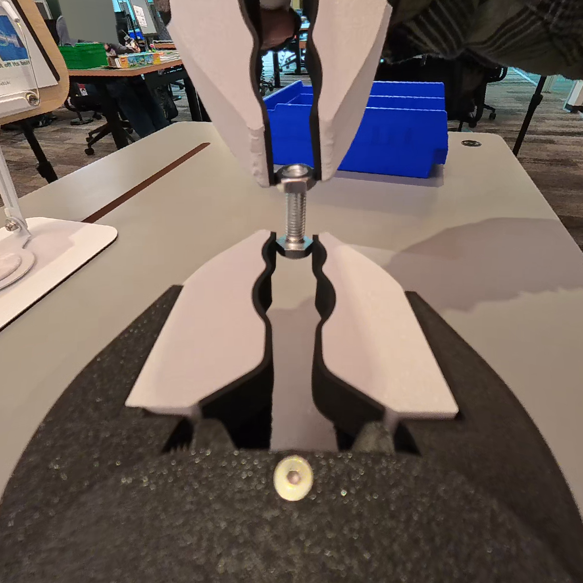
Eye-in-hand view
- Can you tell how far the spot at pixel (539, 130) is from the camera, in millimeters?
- Around 2816 mm.
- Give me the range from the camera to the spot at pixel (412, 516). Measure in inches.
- Around 1.9 in.
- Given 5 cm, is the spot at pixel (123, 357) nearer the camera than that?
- Nope.
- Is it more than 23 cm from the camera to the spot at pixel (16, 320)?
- Yep.
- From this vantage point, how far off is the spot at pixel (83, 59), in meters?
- Around 1.941 m.
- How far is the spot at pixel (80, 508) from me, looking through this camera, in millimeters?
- Around 50 mm.
